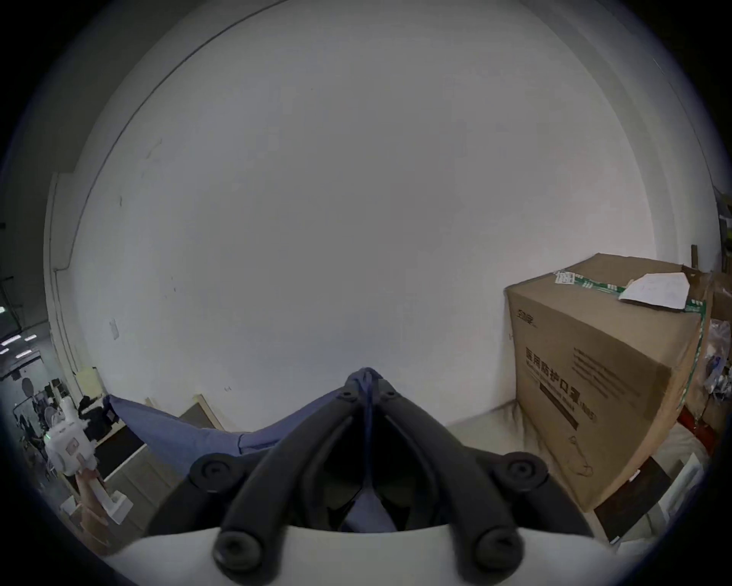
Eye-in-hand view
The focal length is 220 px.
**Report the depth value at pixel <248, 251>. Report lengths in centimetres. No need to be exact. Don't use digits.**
seventy-one centimetres

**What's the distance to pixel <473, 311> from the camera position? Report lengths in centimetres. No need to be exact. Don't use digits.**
sixty-seven centimetres

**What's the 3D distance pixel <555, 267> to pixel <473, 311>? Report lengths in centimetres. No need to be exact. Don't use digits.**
thirty-eight centimetres

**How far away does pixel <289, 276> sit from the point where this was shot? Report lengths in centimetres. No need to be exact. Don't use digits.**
seventy-one centimetres

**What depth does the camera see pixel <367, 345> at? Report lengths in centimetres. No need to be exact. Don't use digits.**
seventy-three centimetres

